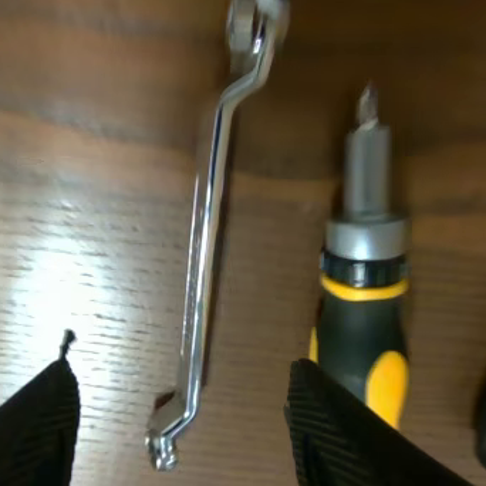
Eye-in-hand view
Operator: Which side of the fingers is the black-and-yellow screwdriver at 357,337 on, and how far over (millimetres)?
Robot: Right: 52 millimetres.
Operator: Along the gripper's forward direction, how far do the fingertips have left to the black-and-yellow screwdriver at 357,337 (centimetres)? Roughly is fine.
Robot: 4 centimetres.
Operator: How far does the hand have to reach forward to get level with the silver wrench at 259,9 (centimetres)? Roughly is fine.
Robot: 7 centimetres.
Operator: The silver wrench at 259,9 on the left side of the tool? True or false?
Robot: False.
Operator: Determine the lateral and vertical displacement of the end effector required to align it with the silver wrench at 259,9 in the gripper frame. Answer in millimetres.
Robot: Right: 22 millimetres, then up: 74 millimetres.
